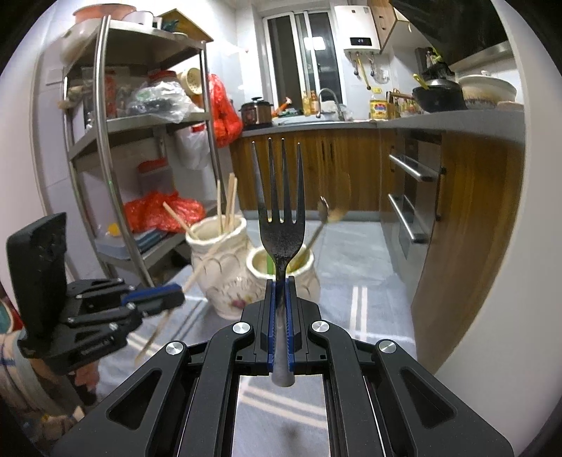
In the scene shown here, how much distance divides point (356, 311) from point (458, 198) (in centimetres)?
35.4

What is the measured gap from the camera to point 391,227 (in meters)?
1.15

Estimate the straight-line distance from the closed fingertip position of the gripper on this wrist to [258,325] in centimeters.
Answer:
4.8

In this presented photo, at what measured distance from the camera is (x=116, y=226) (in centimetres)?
62.9

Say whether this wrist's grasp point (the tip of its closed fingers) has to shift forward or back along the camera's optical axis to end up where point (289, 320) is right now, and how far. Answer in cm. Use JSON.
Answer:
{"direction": "back", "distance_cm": 4.6}

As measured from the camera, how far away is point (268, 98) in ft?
6.38

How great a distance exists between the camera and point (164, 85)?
0.53 meters

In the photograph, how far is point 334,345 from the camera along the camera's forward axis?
0.07 m

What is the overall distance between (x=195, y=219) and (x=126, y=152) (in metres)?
0.51

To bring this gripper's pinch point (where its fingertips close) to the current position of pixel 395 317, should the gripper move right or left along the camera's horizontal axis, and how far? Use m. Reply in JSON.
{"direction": "right", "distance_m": 0.157}

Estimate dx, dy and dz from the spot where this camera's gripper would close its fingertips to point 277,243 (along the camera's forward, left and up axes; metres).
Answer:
(0.004, 0.004, 0.030)

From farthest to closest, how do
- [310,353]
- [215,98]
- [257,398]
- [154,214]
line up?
[215,98] → [154,214] → [257,398] → [310,353]

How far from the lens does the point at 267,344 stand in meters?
0.07

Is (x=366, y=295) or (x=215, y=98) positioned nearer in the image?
(x=366, y=295)

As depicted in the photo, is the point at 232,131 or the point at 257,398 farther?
the point at 232,131

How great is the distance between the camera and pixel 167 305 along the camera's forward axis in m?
0.16

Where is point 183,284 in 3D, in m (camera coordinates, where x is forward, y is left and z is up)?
(0.379, 0.190, -0.099)

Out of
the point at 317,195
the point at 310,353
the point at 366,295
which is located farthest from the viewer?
the point at 317,195

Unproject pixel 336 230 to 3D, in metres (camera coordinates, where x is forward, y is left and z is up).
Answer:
(1.590, -0.412, 0.013)

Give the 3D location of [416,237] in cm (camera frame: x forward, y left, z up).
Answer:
(61.9, -44.8, -1.7)

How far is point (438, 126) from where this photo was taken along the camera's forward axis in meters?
0.37

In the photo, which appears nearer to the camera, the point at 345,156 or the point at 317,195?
the point at 345,156

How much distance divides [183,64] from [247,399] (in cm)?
166.7

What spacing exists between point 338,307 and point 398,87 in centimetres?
193.8

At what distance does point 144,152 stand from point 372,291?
44.20 inches

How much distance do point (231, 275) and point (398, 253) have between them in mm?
946

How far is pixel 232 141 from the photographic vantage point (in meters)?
1.52
